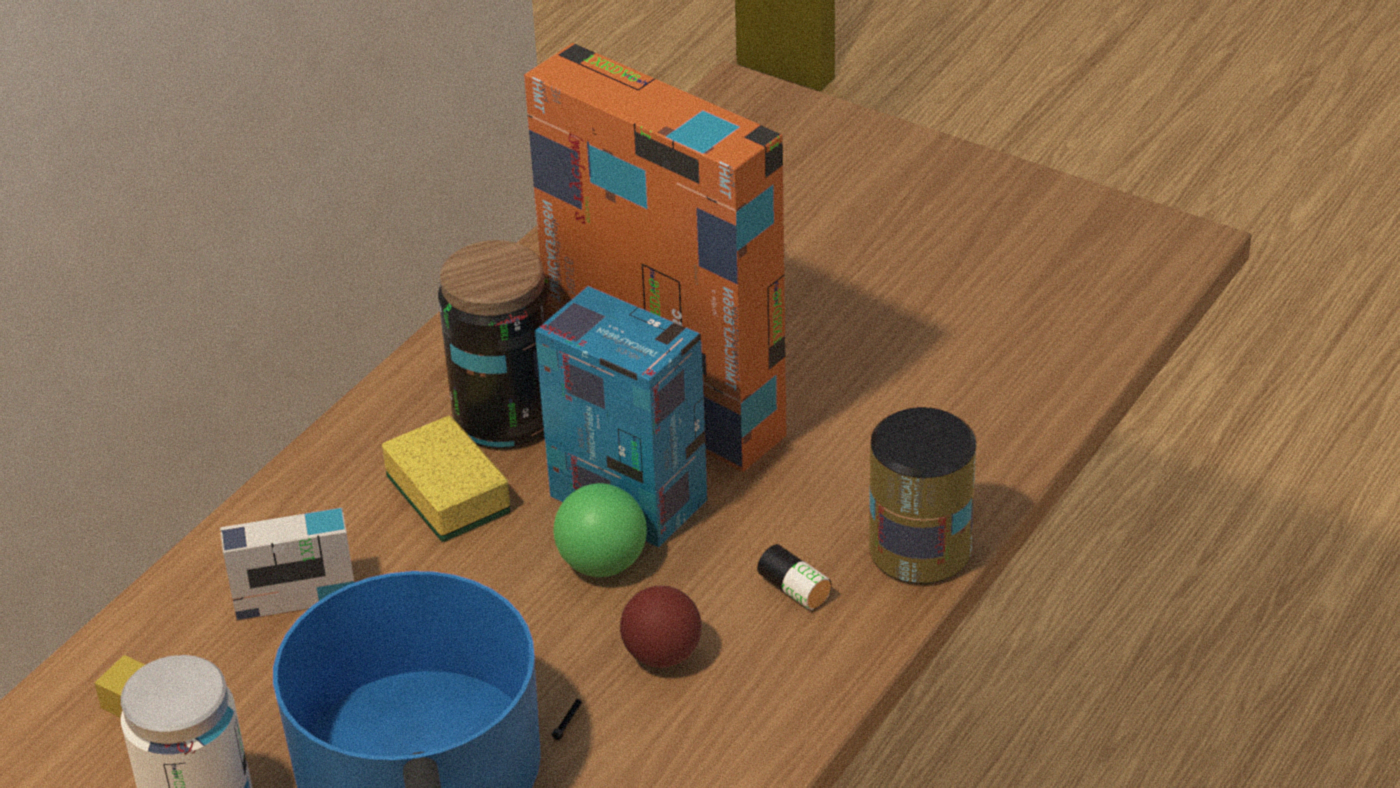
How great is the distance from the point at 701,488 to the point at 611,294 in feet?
0.530

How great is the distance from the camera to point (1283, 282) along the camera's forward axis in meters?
3.677

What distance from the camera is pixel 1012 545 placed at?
1.958 metres

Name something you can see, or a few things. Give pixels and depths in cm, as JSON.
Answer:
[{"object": "box", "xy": [624, 407], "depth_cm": 187.8}, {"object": "jar", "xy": [183, 726], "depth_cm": 166.2}]

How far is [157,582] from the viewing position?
1.935 metres

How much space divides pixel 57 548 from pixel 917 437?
77.4 centimetres

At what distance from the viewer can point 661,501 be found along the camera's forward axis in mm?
1924

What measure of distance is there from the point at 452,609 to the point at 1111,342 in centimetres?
60.7

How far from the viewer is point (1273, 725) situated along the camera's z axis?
10.015 feet

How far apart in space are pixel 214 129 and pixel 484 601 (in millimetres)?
604

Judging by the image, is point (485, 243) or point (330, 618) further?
point (485, 243)

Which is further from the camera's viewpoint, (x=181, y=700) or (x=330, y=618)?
(x=330, y=618)

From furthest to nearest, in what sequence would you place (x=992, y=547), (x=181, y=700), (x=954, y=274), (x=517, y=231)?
(x=517, y=231) > (x=954, y=274) > (x=992, y=547) > (x=181, y=700)

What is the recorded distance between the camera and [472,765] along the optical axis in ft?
5.562

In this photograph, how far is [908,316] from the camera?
2.145 metres

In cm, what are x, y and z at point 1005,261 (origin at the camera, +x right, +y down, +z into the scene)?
(25.1, -10.9, 219.7)

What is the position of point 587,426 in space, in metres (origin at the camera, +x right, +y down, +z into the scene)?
(-0.081, 0.023, 1.916)

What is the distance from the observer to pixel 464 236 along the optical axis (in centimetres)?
259.1
